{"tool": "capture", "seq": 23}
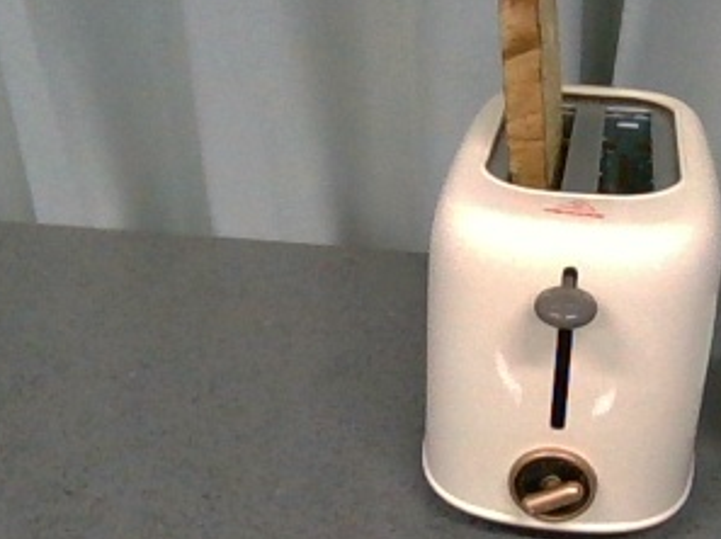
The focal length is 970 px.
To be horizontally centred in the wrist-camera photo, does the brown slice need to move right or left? left
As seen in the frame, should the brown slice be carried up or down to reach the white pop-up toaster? down
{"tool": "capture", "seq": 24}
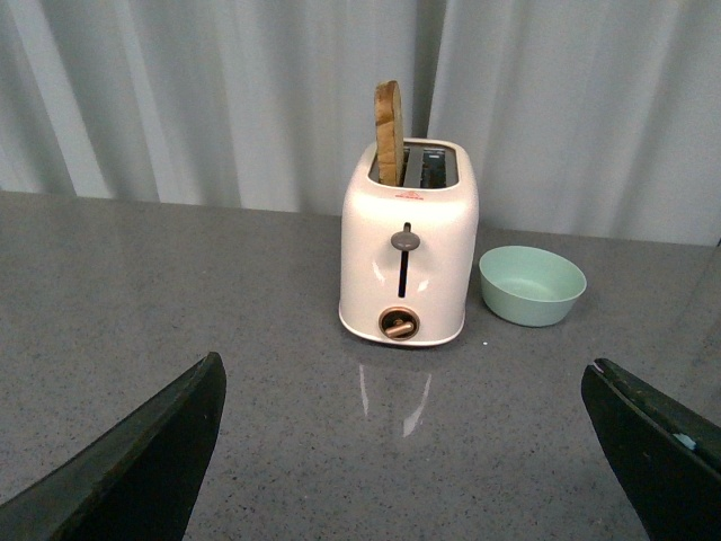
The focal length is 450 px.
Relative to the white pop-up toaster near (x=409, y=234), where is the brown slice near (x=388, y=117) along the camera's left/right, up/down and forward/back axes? 1.3 centimetres to the left / 11.2 centimetres up / 4.8 centimetres forward
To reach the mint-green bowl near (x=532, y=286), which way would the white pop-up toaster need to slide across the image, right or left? right
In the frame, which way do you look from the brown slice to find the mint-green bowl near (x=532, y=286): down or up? down
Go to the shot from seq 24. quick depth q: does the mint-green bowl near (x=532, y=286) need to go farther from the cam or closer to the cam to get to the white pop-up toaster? closer
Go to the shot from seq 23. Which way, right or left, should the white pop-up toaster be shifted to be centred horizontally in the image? left
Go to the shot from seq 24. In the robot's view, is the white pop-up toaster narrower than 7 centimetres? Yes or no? no
